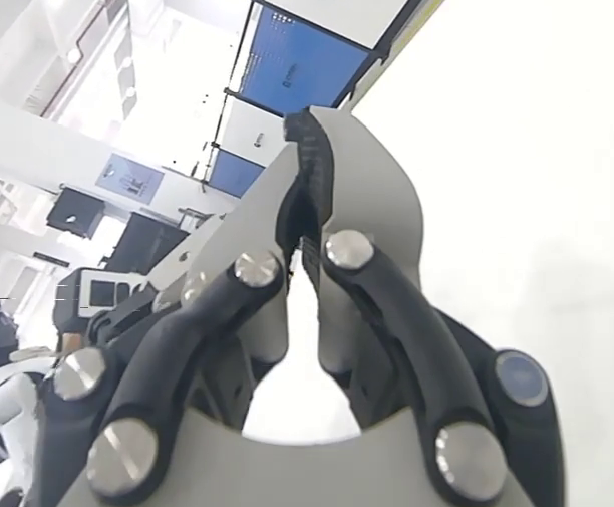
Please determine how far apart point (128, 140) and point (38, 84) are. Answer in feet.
From point (128, 140) to point (38, 84) it is 5.7 feet.
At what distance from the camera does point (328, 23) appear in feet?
The camera is separated from point (328, 23) by 9.4 feet.
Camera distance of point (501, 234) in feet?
Point (501, 234) appears at a camera distance of 0.8 feet.
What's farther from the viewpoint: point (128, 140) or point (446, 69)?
Of point (128, 140) and point (446, 69), the one with the larger depth is point (128, 140).
